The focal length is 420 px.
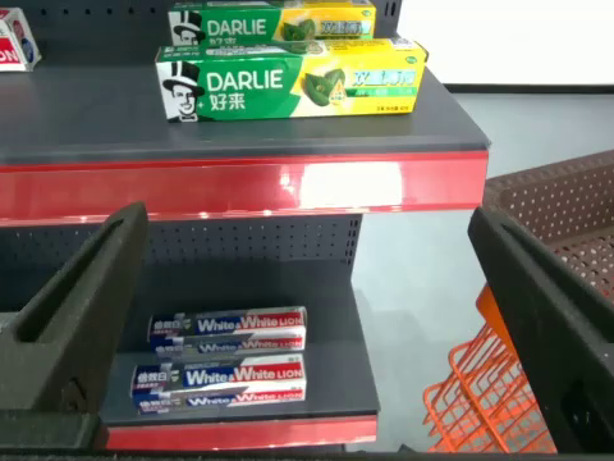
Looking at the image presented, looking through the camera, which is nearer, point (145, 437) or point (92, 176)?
point (92, 176)

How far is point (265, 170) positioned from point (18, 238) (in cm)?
55.3

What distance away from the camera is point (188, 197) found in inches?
12.03

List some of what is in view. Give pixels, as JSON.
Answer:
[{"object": "orange basket", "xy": [482, 383]}, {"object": "brown perforated cart", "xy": [604, 243]}, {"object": "green boxes", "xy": [291, 78]}]

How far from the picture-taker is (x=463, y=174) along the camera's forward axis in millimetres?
333

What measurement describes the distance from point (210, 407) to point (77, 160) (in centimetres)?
42.7

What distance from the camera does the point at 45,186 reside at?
0.283 metres

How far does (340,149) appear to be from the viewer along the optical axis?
31.2 centimetres

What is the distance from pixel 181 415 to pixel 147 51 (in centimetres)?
46.4

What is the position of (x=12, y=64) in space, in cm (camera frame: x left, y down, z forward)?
(26.8, -15.1, 37.0)

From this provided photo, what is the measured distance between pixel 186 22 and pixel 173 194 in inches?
7.61

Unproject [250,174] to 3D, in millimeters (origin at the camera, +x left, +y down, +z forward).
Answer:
(41, -40, 307)

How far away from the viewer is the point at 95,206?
296 mm

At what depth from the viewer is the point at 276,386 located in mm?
577

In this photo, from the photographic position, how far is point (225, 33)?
0.404 metres

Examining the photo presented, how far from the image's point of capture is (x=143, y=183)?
0.296 metres
